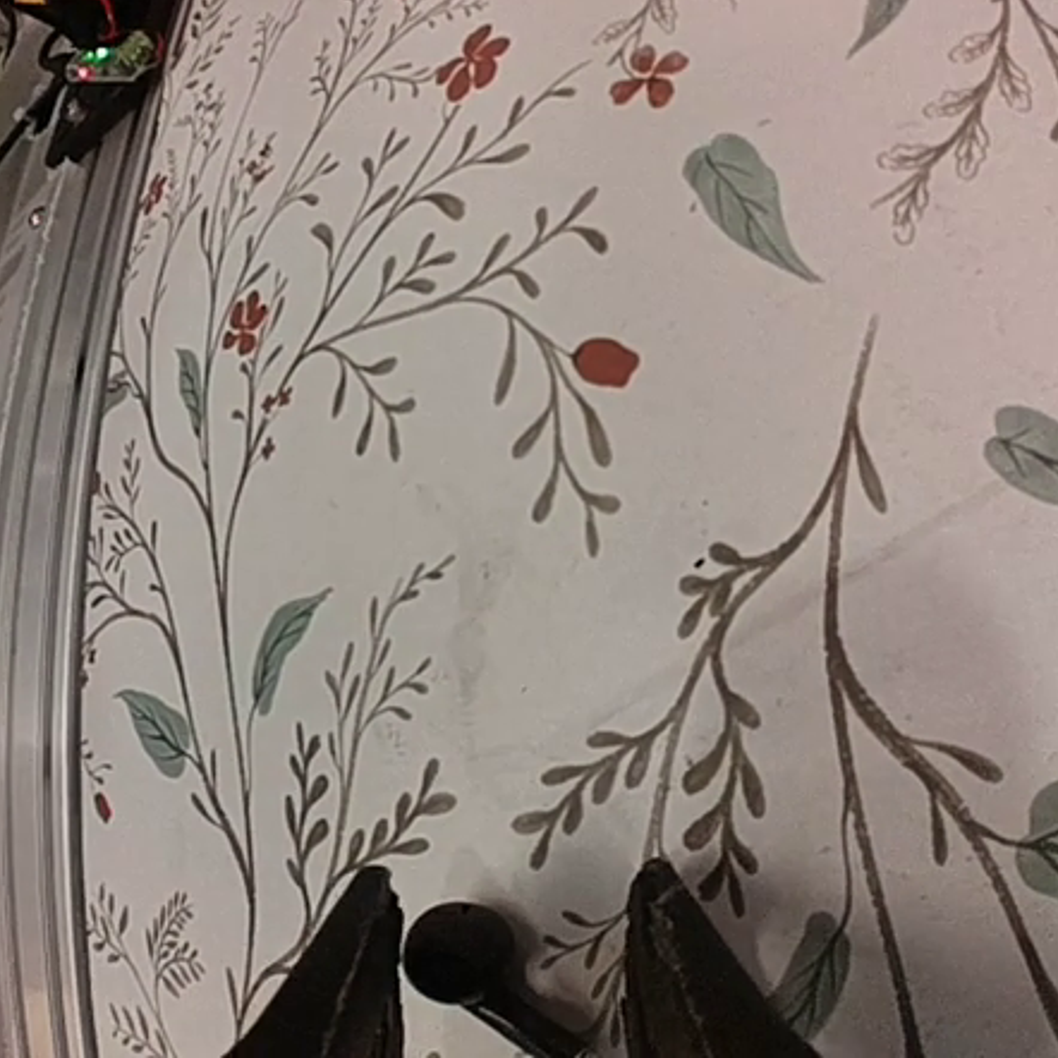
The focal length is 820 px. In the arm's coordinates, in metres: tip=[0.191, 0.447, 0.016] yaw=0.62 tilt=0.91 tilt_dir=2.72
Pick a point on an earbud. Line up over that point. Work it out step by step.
Earbud: pixel (460, 956)
Going straight down, the gripper lands at: (560, 880)
Error right in the picture ~ -0.011 m
Error up in the picture ~ -0.010 m
Picture right, in the arm's axes = (cos(yaw), sin(yaw)) = (cos(0.62), sin(0.62)) = (0.814, 0.581)
Picture up, in the arm's axes = (-sin(yaw), cos(yaw)) = (-0.581, 0.814)
Move = error right * picture right + error up * picture up = -0.011 * (0.814, 0.581) + (-0.010) * (-0.581, 0.814) = (-0.003, -0.015) m
Target = tip + move = (0.191, 0.447) + (-0.003, -0.015) = (0.188, 0.432) m
Length of the move = sqrt((-0.003)**2 + (-0.015)**2) = 0.015 m
Lined up before the move (within 0.02 m)? 0.015 < 0.02, so yes
